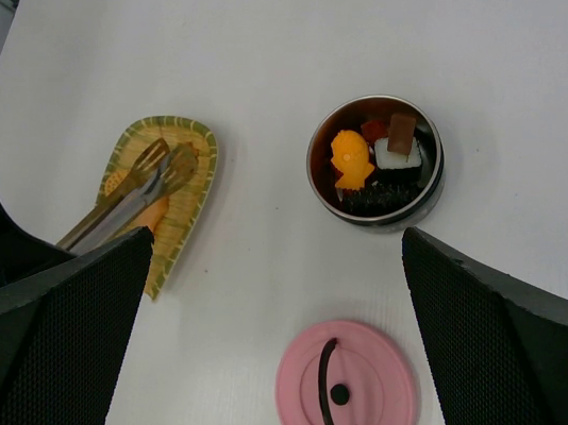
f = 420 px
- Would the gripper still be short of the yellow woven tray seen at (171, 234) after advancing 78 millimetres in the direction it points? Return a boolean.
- true
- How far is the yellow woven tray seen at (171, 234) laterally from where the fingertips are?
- left by 0.125 metres
